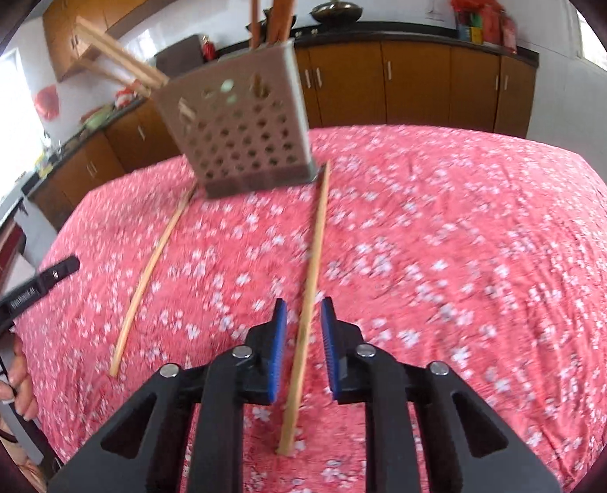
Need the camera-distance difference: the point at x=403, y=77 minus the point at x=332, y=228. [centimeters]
around 76.3 cm
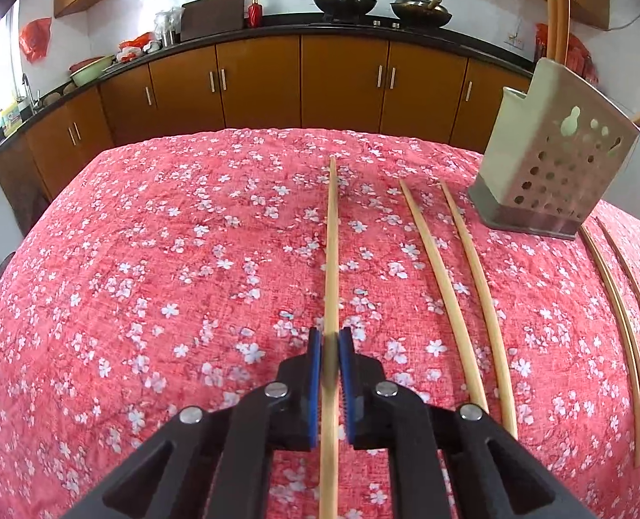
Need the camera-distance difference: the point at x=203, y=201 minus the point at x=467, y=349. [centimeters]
around 8.0 cm
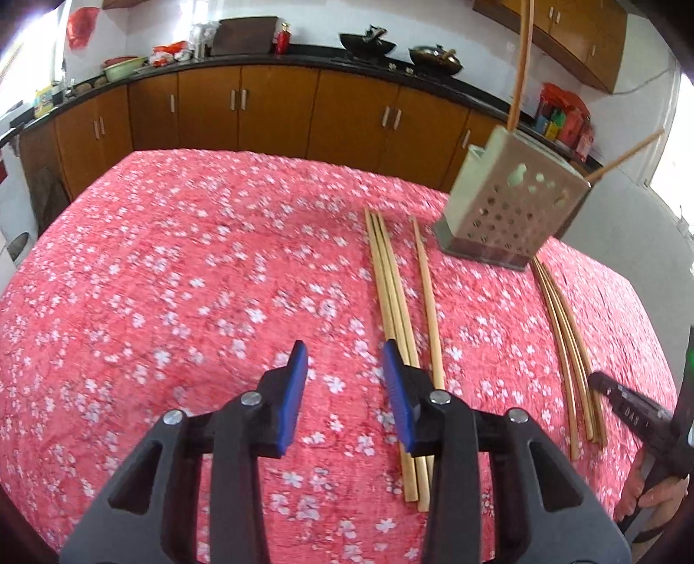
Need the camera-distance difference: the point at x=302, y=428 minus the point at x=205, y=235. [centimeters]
around -7.9 cm
